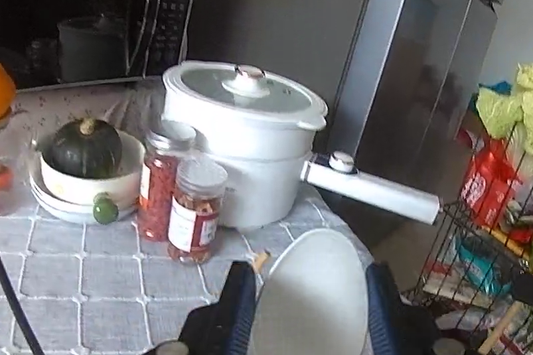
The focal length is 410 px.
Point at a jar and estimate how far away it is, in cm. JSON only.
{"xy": [198, 180], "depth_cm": 42.4}
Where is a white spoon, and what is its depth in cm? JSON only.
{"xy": [309, 327], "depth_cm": 11.4}
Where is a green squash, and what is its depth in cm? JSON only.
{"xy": [84, 147], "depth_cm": 45.2}
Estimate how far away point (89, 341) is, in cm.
32.3
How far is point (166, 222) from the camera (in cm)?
46.6
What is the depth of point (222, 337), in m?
0.083
